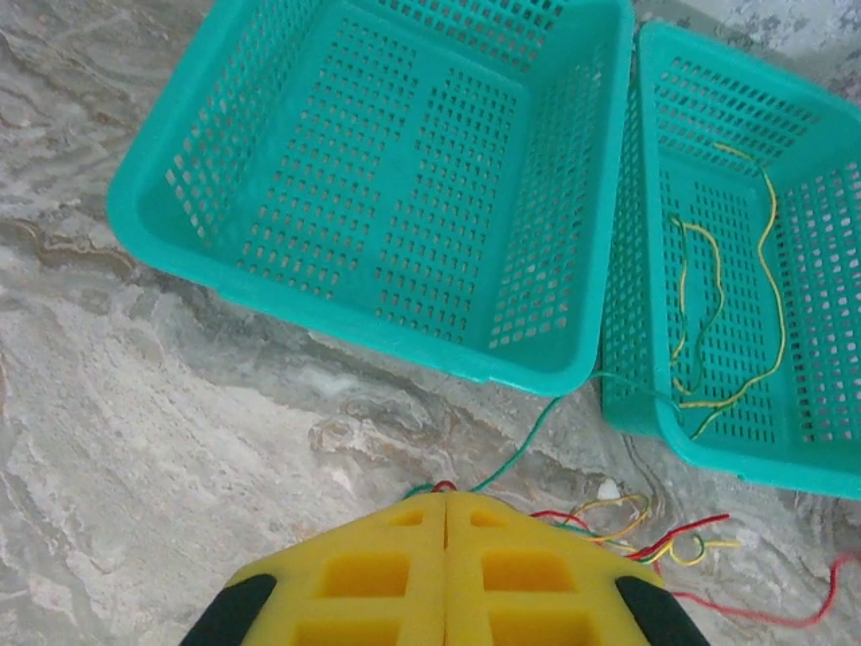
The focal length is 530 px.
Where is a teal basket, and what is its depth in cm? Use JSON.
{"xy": [384, 174], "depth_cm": 41.1}
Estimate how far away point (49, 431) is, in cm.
29.4
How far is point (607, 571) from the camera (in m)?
0.064
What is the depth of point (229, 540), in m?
0.306
